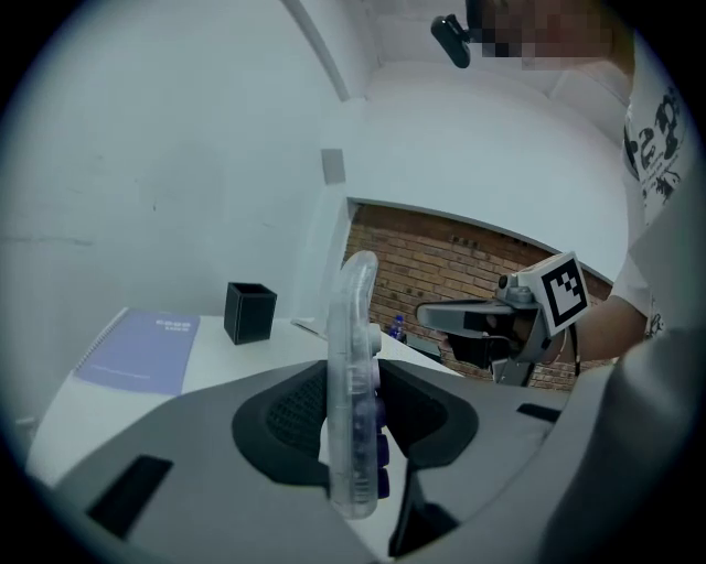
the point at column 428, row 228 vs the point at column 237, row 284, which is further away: the point at column 428, row 228
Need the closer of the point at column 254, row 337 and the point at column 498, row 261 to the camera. the point at column 254, row 337
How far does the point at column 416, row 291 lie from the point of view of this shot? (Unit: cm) 115.9 centimeters
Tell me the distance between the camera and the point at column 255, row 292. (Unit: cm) 39.2 centimeters
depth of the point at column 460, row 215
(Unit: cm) 91.6 centimeters
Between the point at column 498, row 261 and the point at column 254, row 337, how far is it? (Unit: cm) 145.9 centimeters
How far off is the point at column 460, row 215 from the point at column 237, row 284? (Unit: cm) 119.1 centimeters
